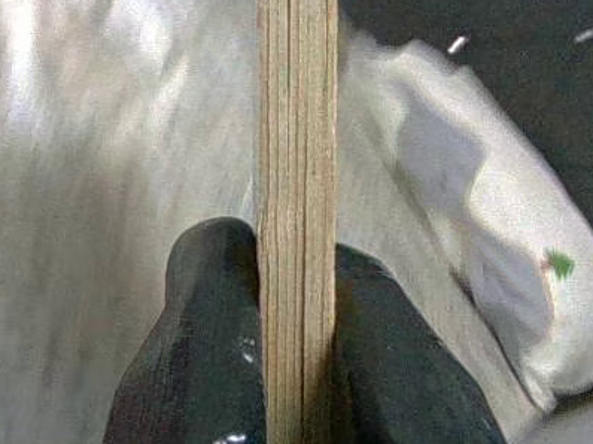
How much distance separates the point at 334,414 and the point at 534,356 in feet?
2.84

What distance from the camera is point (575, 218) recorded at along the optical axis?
924 mm

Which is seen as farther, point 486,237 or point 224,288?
point 486,237

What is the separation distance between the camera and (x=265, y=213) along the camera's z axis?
70mm

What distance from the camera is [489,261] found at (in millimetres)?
885

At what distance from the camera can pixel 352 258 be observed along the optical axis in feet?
0.27

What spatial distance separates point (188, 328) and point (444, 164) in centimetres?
89.4

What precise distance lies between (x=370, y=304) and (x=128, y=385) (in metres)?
0.03

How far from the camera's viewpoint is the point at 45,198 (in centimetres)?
24.2

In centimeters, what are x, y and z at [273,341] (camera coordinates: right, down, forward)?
(-0.3, 1.4, 7.0)

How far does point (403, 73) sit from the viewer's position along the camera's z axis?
0.97 meters

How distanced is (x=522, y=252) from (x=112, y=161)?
2.304 feet

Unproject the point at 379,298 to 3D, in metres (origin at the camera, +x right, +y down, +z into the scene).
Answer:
(0.010, 0.009, 0.075)

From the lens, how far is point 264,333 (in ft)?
0.23

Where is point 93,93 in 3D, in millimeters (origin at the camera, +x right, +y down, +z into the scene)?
(-110, -70, 317)

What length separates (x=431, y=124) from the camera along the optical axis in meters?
0.94

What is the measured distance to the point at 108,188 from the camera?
0.28 metres

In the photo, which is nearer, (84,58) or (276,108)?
(276,108)

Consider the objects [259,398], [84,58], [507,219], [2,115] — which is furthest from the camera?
[507,219]

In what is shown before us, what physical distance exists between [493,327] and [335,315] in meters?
0.86

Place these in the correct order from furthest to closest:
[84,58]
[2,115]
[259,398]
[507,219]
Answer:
[507,219]
[84,58]
[2,115]
[259,398]

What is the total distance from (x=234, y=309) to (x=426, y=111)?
915 mm

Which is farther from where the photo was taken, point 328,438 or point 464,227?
point 464,227
